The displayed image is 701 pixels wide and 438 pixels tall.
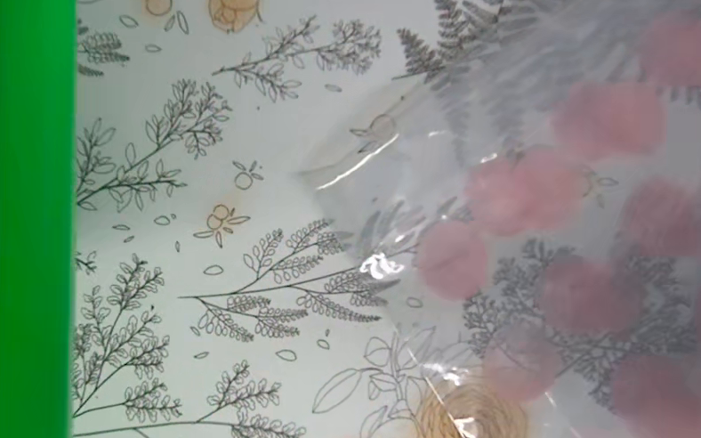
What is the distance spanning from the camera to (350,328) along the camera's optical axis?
0.689ft

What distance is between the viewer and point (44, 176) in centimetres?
9.8

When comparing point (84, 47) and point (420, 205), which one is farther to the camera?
point (420, 205)

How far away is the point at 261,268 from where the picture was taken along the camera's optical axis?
20.3cm

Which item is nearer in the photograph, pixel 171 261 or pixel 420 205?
pixel 171 261

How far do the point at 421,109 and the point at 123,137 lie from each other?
10.3 cm

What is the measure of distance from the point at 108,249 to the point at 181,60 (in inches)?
2.57

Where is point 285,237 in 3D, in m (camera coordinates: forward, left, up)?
(0.206, 0.023, -0.006)

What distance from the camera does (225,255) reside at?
7.85 inches

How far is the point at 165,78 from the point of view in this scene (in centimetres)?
19.9

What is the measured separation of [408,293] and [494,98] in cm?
7.1

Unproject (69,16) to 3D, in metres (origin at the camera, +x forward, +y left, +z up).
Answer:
(0.102, 0.050, 0.034)

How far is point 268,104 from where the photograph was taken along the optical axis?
0.686 feet

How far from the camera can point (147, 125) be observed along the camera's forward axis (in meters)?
0.196

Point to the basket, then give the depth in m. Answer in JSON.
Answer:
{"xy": [33, 114], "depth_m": 0.099}

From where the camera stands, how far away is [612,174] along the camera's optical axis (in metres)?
0.244

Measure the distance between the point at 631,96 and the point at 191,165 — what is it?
6.18 inches

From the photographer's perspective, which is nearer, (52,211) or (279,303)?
(52,211)
